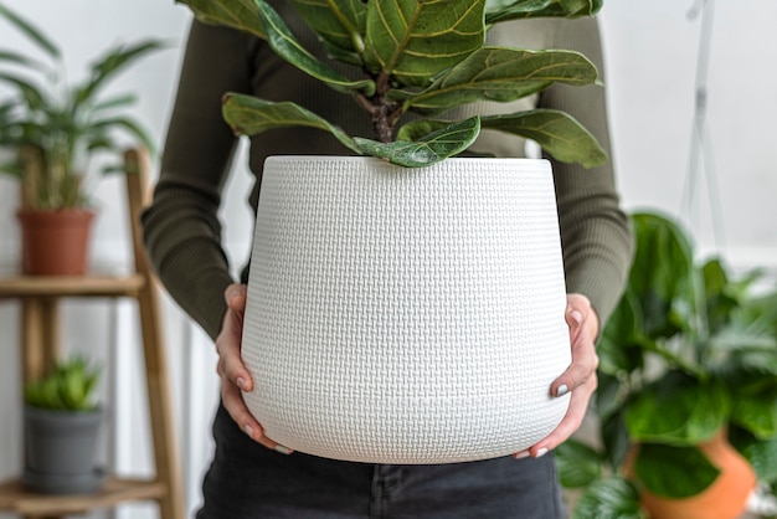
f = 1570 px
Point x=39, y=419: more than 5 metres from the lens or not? Nope
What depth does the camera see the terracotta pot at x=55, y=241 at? 2.55 metres
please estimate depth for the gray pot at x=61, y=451 2.52 metres
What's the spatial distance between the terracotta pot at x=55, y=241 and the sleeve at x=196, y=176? 0.90 metres
